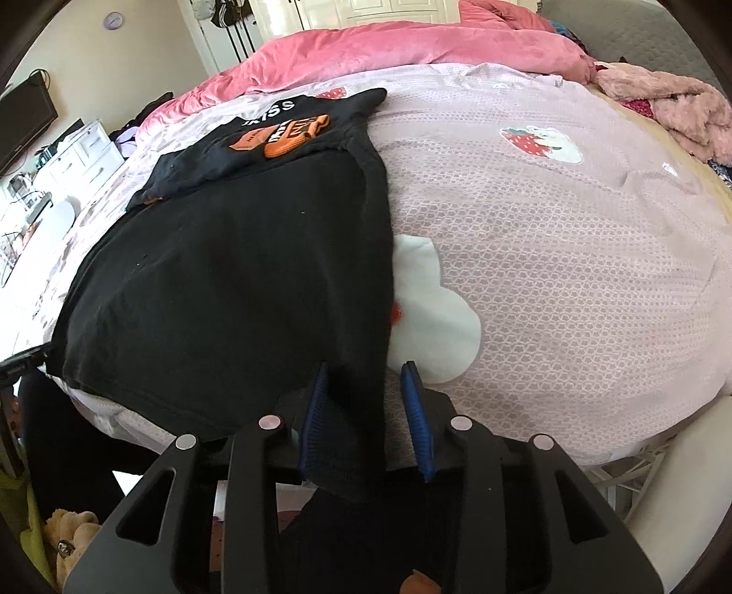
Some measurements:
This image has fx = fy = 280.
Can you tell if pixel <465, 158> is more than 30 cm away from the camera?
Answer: No
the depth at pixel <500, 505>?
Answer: 4.5 cm, roughly.
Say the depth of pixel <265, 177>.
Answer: I'd estimate 23.5 cm.
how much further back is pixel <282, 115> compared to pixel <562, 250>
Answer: My estimate is 22.3 cm.
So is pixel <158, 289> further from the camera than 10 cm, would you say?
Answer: Yes
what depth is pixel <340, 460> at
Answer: Depth: 10.1 cm.
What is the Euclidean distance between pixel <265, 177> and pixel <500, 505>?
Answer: Roughly 27.9 cm.
